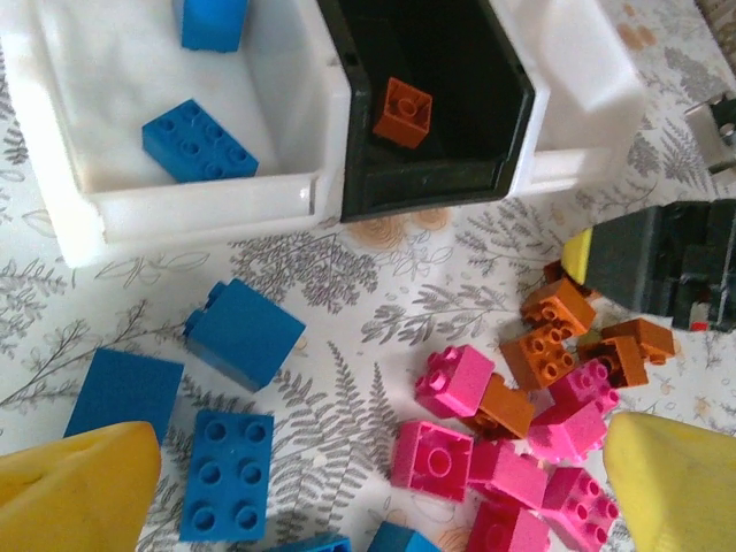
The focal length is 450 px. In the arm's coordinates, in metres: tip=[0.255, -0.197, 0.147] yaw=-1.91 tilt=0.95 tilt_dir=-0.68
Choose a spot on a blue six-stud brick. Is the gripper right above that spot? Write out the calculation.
Blue six-stud brick: pixel (225, 474)
Spot straight below the gripper: (266, 460)
Gap right in the image ≈ -0.016 m
Gap up in the image ≈ -0.006 m
Image right, in the arm's axes = (cos(yaw), sin(yaw)) = (cos(-1.91), sin(-1.91)) = (-0.333, -0.943)
Image up, in the arm's axes = (-sin(yaw), cos(yaw)) = (0.943, -0.333)
Move = gap right · image right + gap up · image up = -0.016 · (-0.333, -0.943) + (-0.006) · (0.943, -0.333) = (0.000, 0.017) m
New position = tip + move = (0.255, -0.197) + (0.000, 0.017) = (0.255, -0.180) m
Length of the move = √(0.000² + 0.017²) = 0.017 m
Lined up (within 0.02 m)? 0.017 < 0.02, so yes
